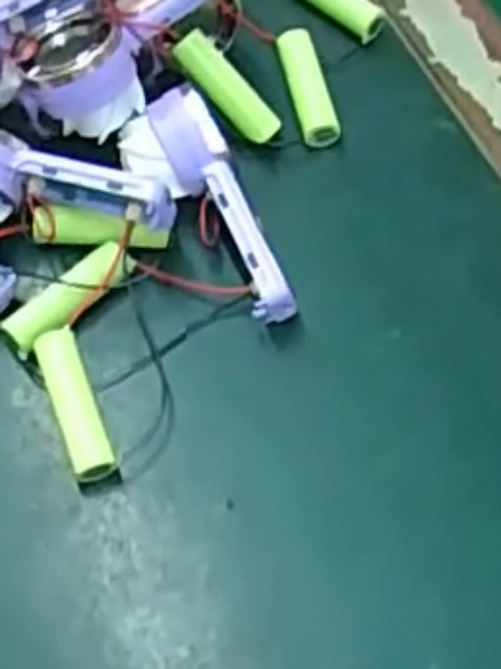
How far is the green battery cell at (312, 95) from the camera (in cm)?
44.6
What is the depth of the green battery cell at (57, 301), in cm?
39.1
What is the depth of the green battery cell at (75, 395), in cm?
37.5
